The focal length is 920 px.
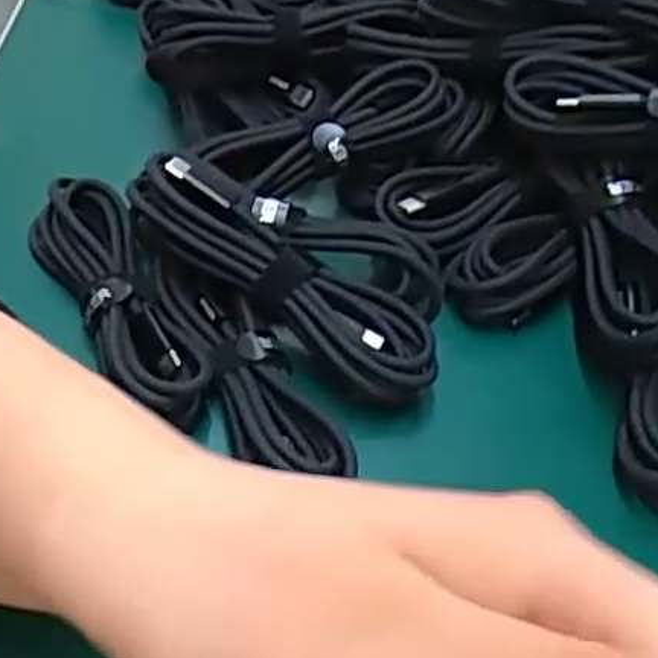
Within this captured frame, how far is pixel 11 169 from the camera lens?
366 millimetres

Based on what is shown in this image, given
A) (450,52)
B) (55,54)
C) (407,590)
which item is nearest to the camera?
(407,590)

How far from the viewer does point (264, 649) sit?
13.1cm

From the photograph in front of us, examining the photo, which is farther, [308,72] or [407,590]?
[308,72]

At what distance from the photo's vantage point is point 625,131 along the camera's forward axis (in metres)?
0.32

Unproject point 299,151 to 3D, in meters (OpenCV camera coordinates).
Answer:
(-0.012, -0.066, 0.342)

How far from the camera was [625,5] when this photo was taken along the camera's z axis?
13.69 inches

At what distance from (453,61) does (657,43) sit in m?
0.07

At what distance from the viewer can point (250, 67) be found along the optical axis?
0.38m

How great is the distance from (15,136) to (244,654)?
0.998 feet

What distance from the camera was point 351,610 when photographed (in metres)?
0.13

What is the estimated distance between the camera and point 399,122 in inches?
13.76

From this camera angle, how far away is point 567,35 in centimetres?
35.2

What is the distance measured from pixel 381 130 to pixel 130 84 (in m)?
0.13

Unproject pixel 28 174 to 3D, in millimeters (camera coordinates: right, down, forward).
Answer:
(-124, -64, 368)

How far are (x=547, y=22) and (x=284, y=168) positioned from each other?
0.366ft

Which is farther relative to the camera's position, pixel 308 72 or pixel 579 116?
pixel 308 72

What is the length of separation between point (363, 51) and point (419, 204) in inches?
2.88

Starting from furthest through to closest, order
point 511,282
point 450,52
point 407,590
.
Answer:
point 450,52 → point 511,282 → point 407,590

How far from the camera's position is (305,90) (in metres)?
0.37

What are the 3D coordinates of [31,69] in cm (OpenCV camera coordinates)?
(-13.7, -11.9, 41.1)

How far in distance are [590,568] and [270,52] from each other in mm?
282

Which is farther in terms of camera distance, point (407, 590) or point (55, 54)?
point (55, 54)
